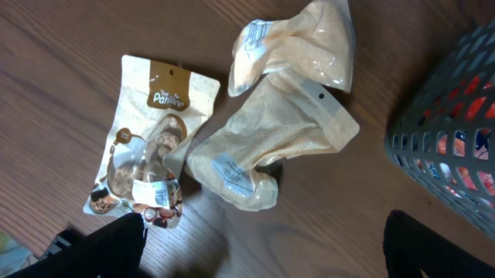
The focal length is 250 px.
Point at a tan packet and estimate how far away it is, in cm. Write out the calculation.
Position in the image: (291, 123)
Endpoints: (221, 196), (325, 90)
Apparent size = √((325 - 221)² + (196 - 90)²) = 148 px
Real size ≈ 20.3 cm
Depth = focal length · real size / apparent size = 250 · 20.3 / 148 = 34.3 cm
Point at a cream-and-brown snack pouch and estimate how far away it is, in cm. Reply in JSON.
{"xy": [167, 93], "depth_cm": 36.0}
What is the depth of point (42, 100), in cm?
36.6
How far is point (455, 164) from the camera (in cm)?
21.8
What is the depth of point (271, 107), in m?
0.35
